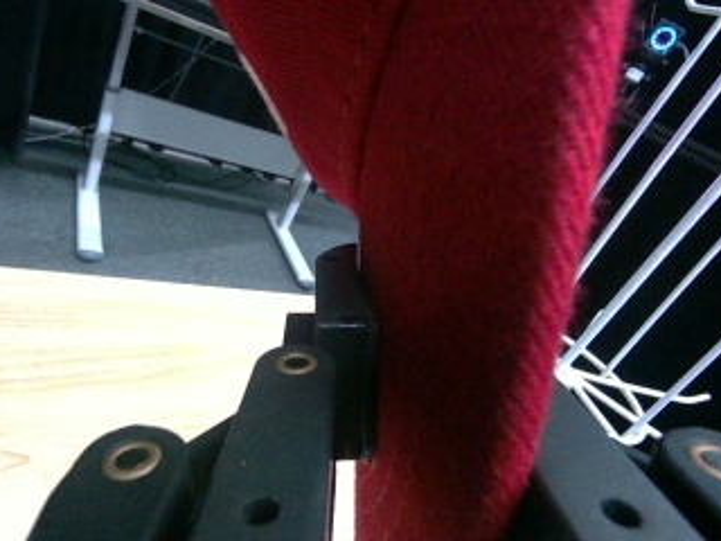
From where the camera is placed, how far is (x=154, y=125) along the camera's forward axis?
59.31 inches

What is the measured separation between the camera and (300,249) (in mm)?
1886

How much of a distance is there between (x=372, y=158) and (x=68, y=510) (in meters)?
0.062

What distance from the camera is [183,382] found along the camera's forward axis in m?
0.399

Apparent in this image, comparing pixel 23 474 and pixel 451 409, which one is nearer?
pixel 451 409

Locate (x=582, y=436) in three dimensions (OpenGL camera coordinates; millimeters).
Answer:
(28, -21, -64)

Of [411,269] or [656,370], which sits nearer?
[411,269]

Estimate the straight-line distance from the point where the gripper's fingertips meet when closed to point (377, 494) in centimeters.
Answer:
4.2

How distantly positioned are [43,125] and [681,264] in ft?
6.548

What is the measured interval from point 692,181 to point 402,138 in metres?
1.385

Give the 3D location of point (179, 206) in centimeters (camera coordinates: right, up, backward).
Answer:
(-65.9, 23.3, -172.6)

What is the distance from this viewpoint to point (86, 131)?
1.712 metres

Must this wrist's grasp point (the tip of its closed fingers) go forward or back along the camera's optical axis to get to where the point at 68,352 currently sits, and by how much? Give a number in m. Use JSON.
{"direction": "forward", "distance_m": 0.252}

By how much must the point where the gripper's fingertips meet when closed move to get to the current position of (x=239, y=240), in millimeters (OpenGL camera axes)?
(-441, 117, -1633)

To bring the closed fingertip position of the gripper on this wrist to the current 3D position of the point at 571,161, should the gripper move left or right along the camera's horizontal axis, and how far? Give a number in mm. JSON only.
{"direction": "right", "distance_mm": 19}

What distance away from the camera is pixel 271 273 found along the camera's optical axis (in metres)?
1.660

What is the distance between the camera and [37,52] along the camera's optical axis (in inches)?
47.07

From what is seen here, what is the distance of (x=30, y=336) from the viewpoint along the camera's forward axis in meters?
0.360

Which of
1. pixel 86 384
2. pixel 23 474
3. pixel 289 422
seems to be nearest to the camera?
pixel 289 422

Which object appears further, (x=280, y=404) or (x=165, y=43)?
(x=165, y=43)

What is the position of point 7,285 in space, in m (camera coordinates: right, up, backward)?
(-0.297, -0.012, -0.387)

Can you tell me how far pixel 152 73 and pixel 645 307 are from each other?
5.380 feet

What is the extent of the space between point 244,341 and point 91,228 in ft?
3.690

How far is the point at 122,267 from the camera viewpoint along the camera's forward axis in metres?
1.332

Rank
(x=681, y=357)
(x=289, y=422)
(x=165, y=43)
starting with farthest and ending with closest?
1. (x=165, y=43)
2. (x=681, y=357)
3. (x=289, y=422)

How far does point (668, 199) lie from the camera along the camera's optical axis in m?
1.236

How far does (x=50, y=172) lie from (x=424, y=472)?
1803 mm
